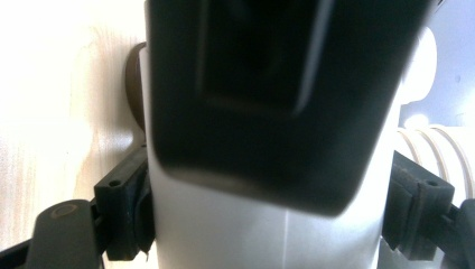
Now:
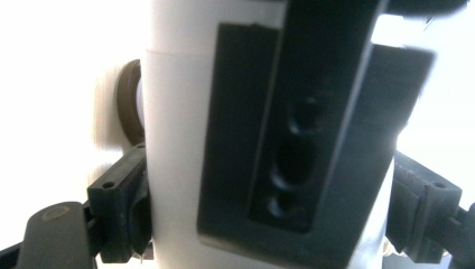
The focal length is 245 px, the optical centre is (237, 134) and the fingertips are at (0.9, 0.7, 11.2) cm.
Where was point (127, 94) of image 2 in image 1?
[135, 76]
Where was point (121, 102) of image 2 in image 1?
[130, 82]
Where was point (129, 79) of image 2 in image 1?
[137, 60]
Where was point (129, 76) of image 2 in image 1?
[137, 57]
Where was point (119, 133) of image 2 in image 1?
[128, 116]
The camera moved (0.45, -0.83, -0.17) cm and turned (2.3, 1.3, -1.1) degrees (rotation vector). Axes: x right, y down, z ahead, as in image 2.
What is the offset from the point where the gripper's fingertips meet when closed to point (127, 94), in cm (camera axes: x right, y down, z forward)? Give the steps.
In image 1: (135, 76)
Lens distortion: small
Corrected for the turn = (135, 76) rotated by (-2.3, -1.3, 1.1) degrees = (130, 84)
Parallax in y = 84 - 94 = -10 px
Pixels from centre = 84 - 134 = -50 px
Depth = (focal length * move down - pixels from centre * move ahead) / parallax = (245 * (-0.83) - (-50) * (-0.17)) / (-10) = (-203.35 - 8.5) / (-10) = -211.85 / (-10) = 21.2 cm
Right of the camera = (x - centre x) * depth / focal length = (127 - 237) * 21.2 / 245 = -9.5 cm
Down from the camera = (y - centre y) * depth / focal length = (94 - 134) * 21.2 / 245 = -3.5 cm
From the fingertips = (right, down, depth) - fingertips = (-9.5, -3.5, 21.2) - (0.9, 0.7, 11.2) = (-10.4, -4.2, 10.0) cm
Between the fingers? no
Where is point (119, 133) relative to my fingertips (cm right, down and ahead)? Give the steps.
In image 1: (128, 116)
Lens distortion: small
Corrected for the turn = (128, 116) rotated by (-2.3, -1.3, 1.1) degrees = (122, 124)
Parallax in y = 124 - 133 = -9 px, too small to triangulate
Estimated depth: about 23.0 cm
Right of the camera = (x - centre x) * depth / focal length = (119 - 237) * 23.0 / 245 = -11.1 cm
Down from the camera = (y - centre y) * depth / focal length = (133 - 134) * 23.0 / 245 = -0.1 cm
From the fingertips = (right, down, depth) - fingertips = (-11.1, -0.1, 23.0) - (0.9, 0.7, 11.2) = (-12.0, -0.8, 11.8) cm
Between the fingers? no
